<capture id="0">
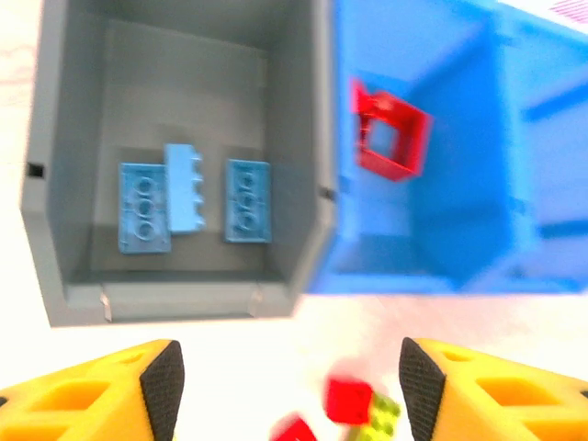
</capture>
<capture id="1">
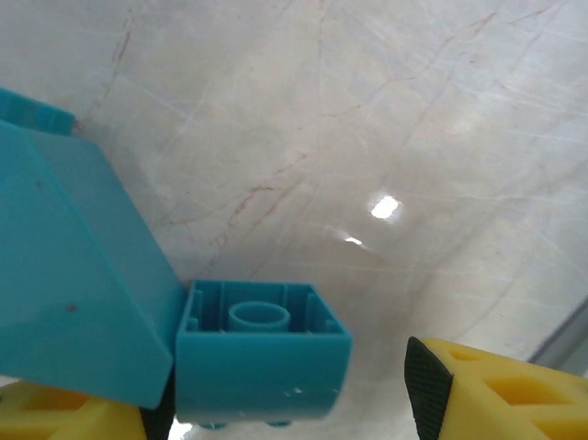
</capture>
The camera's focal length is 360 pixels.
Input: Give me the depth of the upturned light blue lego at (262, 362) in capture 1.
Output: 6.4 centimeters
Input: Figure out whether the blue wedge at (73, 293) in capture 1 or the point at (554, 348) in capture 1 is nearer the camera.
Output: the blue wedge at (73, 293) in capture 1
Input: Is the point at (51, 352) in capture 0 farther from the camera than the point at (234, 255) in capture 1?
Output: yes
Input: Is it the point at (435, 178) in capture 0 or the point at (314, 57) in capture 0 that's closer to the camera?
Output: the point at (314, 57) in capture 0
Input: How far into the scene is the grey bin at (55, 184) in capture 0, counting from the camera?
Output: 17.2 centimeters
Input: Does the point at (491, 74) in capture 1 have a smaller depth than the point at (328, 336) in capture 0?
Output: yes
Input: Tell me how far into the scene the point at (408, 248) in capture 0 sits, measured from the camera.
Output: 35.6 centimeters
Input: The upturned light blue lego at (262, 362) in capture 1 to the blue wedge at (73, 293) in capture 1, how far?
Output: 3.3 centimeters
